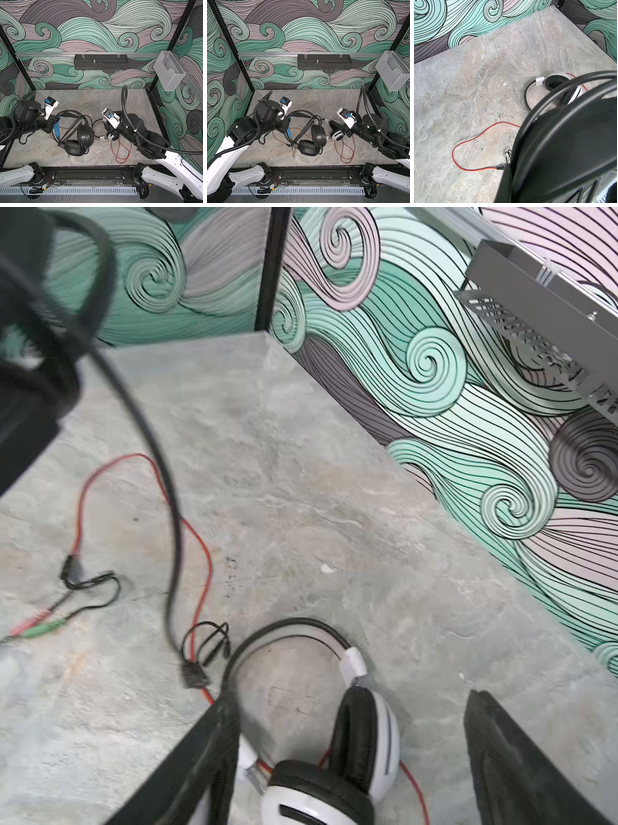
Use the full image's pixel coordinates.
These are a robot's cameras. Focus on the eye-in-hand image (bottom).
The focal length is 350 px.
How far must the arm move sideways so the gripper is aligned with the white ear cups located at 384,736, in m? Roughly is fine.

right: 0.03

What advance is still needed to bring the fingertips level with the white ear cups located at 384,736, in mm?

144

